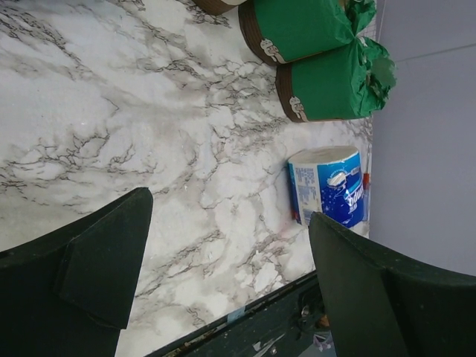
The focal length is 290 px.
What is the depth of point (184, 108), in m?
0.323
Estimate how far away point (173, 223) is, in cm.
31.9
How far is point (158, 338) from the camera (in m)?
0.311
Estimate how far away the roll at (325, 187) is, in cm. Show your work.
Physical size: about 10.7 cm
Edges: (291, 190), (362, 185)
Size in the image = sqrt((362 - 291)^2 + (190 - 185)^2) = 71 px
Depth = focal length * physical size / size in the image = 290 * 10.7 / 71 = 43.7 cm
